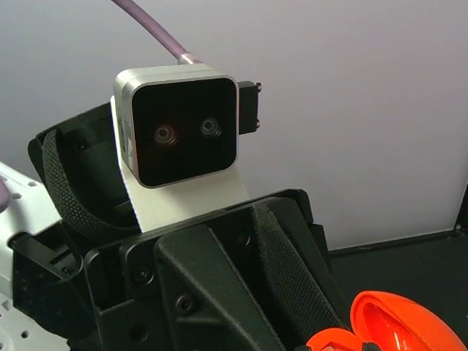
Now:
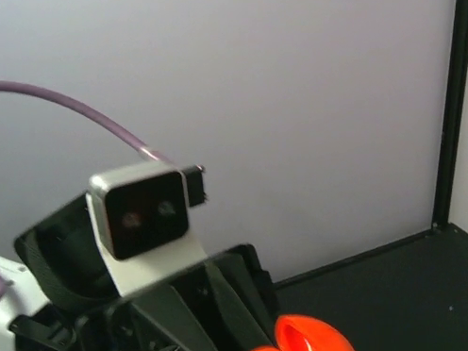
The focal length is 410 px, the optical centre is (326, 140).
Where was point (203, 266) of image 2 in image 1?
[249, 208]
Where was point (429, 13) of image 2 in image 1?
out of view
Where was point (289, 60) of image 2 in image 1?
[340, 28]
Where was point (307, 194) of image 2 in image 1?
[333, 173]
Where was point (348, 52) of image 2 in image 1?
[403, 29]
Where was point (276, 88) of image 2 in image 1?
[322, 55]
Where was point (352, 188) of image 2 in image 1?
[381, 174]
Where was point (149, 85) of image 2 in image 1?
[193, 29]
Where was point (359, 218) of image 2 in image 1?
[381, 207]
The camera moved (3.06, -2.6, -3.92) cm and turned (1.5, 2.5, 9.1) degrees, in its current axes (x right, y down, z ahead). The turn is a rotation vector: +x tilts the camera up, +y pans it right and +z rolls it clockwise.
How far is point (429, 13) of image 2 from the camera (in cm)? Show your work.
Match in image 1: out of view, so can't triangulate
Estimated depth ~ 80.1 cm
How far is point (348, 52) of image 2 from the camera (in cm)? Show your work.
Match in image 1: (403, 29)
Lens distortion: small
With the camera's turn undone = (403, 29) rotated by (-1.5, -2.5, -9.1) degrees = (367, 32)
Shift in y = 32 - 52 = -20 px
Pixels from centre = 32 - 140 = -108 px
Depth = (focal length * move down - pixels from centre * move ahead) / shift = (410 * (-2.6) - (-108) * (-3.92)) / (-20) = (-1066 - 423.36) / (-20) = -1489.36 / (-20) = 74.5 cm
